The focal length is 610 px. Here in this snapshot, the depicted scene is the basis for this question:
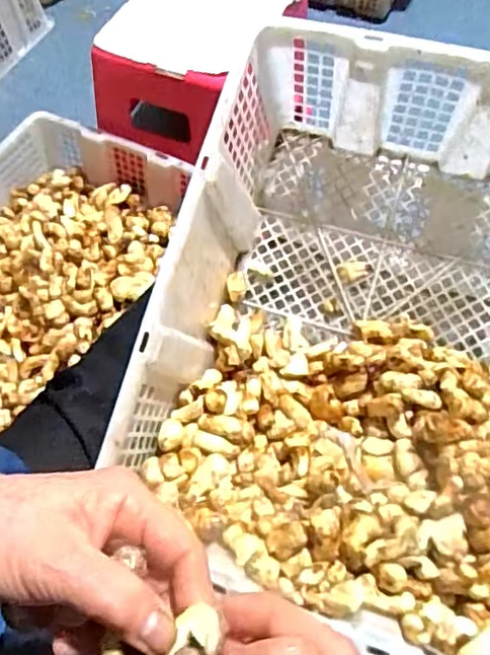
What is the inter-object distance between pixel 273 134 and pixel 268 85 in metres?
0.081

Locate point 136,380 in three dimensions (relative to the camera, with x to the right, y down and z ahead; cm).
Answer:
(-8.9, 3.9, 49.0)

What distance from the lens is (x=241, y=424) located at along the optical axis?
582mm

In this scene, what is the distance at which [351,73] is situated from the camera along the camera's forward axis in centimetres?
53.7

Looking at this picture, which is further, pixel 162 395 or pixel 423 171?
pixel 423 171

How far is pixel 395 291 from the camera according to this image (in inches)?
25.09

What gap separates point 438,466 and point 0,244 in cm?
66.2

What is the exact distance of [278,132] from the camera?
65.8 cm

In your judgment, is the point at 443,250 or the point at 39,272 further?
the point at 39,272

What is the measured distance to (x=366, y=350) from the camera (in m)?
0.609

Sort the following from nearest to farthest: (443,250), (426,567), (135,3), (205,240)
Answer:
(426,567)
(205,240)
(443,250)
(135,3)

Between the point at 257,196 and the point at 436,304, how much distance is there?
0.220m

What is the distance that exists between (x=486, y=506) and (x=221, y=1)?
2.456 feet

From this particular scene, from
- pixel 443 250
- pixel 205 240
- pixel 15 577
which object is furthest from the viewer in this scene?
pixel 443 250

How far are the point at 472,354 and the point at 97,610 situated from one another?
477 millimetres

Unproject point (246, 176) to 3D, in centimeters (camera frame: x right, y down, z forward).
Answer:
(0.0, -15.8, 60.9)

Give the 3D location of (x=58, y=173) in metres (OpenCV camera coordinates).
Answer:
(-0.300, -0.250, 0.934)

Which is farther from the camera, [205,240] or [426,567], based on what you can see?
[205,240]

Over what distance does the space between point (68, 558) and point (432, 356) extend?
0.444m

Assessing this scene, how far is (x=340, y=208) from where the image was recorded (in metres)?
0.659

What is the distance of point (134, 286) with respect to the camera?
2.720ft

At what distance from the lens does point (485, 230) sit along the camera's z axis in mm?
627

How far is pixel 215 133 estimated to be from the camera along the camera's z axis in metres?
0.504
